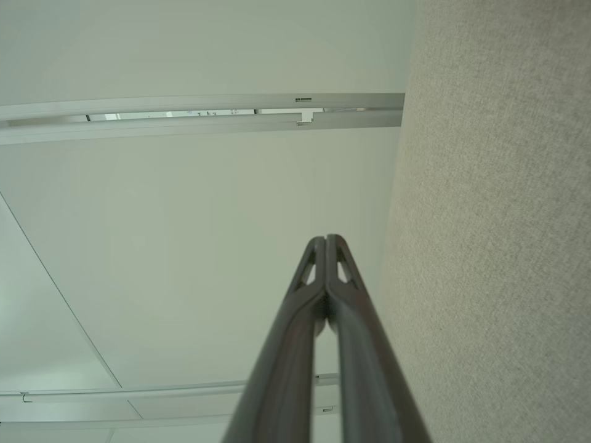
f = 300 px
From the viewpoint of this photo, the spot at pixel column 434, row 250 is 10.9 inches away.
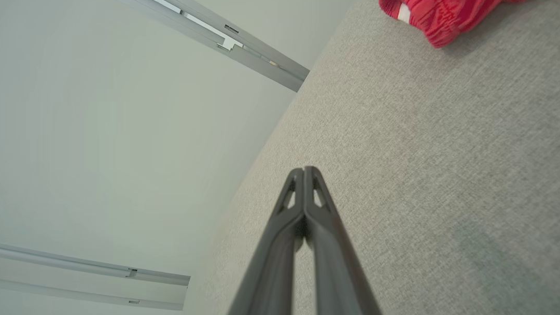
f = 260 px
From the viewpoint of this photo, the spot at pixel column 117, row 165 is 31.8 inches away.
